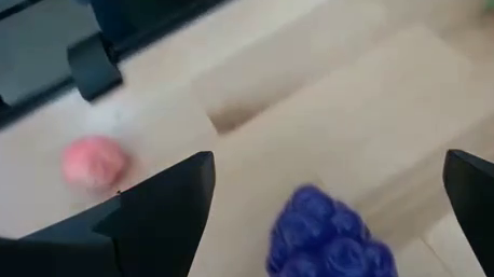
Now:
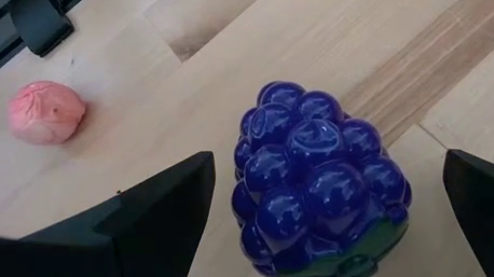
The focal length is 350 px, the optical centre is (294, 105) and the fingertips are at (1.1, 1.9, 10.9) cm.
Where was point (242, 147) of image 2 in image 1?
[276, 244]
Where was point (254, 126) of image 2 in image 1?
[291, 230]
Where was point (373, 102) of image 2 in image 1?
[386, 209]
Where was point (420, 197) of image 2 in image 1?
out of view
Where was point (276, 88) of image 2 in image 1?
[310, 195]
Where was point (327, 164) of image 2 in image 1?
out of view
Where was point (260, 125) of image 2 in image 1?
[297, 232]
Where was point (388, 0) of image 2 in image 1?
[409, 118]
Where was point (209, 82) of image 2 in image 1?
[243, 161]
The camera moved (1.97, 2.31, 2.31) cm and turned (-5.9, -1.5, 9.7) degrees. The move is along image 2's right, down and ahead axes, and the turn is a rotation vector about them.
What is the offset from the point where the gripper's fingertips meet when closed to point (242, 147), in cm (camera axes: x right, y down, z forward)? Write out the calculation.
In image 1: (276, 244)
Lens distortion: small
With the camera's turn undone = (276, 244) rotated by (5.9, 1.5, -9.7) degrees = (305, 204)
Disparity in x = 305 − 242 = 63 px
Pixels from centre = 305 − 294 = 11 px
Depth = (focal length × move right − pixels from centre × move ahead) / disparity = (350 × 1.97 − 11 × 2.31) / 63 = (689.5 − 25.41) / 63 = 664.09 / 63 = 10.5 cm
Right of the camera = (x − centre x) × depth / focal length = (242 − 294) × 10.5 / 350 = -1.6 cm
Down from the camera = (y − centre y) × depth / focal length = (147 − 105) × 10.5 / 350 = 1.3 cm
From the fingertips = (right, down, depth) − fingertips = (-1.6, 1.3, 10.5) − (1.1, 1.9, 10.9) = (-2.7, -0.6, -0.4) cm
Is that point where the fingertips would close? maybe
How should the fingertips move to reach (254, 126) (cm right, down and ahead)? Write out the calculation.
In image 1: (291, 230)
Lens distortion: small
With the camera's turn undone = (291, 230) rotated by (5.9, 1.5, -9.7) degrees = (318, 189)
Disparity in x = 318 − 254 = 64 px
Pixels from centre = 318 − 294 = 24 px
Depth = (focal length × move right − pixels from centre × move ahead) / disparity = (350 × 1.97 − 24 × 2.31) / 64 = (689.5 − 55.44) / 64 = 634.06 / 64 = 9.9 cm
Right of the camera = (x − centre x) × depth / focal length = (254 − 294) × 9.9 / 350 = -1.1 cm
Down from the camera = (y − centre y) × depth / focal length = (126 − 105) × 9.9 / 350 = 0.6 cm
From the fingertips = (right, down, depth) − fingertips = (-1.1, 0.6, 9.9) − (1.1, 1.9, 10.9) = (-2.2, -1.3, -1.0) cm
Is that point where the fingertips would close? maybe
